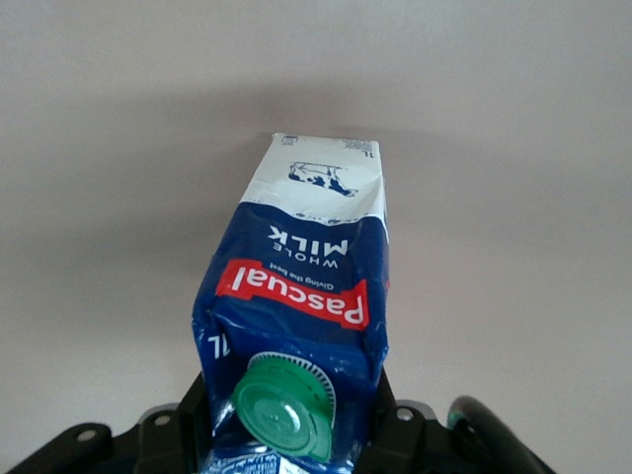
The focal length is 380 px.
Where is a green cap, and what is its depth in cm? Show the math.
Position in the image: (284, 397)
Edge pixels: (237, 384), (332, 427)
Apparent size = √((332 − 237)² + (427 − 384)²) = 104 px
Real size ≈ 3.0 cm
Depth = focal length × real size / apparent size = 380 × 3.0 / 104 = 11.0 cm
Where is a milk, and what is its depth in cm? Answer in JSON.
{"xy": [301, 286], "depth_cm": 12.3}
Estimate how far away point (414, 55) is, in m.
0.288
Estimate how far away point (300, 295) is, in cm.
12.0
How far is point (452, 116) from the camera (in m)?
0.308
